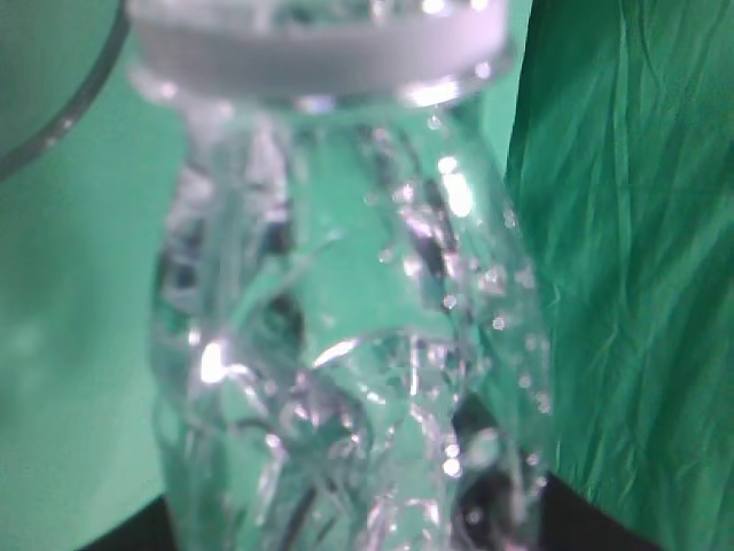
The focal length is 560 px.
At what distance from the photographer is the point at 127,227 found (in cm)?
17.2

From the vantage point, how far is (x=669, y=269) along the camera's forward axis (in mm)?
362

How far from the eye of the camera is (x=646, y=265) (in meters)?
0.368

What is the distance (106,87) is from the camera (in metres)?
0.159

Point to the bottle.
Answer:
[343,344]

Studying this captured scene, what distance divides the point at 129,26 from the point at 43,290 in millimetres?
78

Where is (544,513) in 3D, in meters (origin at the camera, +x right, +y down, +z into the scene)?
(0.022, 0.033, 0.072)

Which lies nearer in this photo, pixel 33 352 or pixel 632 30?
pixel 33 352

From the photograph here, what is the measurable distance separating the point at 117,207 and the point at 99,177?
1.0 centimetres

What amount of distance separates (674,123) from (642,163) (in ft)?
0.096

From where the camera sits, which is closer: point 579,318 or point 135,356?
point 135,356

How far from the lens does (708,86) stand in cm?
34.2

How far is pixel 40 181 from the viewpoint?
5.89 inches

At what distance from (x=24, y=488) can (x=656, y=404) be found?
14.06 inches

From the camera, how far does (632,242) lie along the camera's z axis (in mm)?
371

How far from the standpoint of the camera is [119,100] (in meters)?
0.163

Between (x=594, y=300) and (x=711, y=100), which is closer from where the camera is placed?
(x=711, y=100)

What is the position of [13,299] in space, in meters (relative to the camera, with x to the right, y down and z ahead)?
(-0.094, 0.011, 0.149)
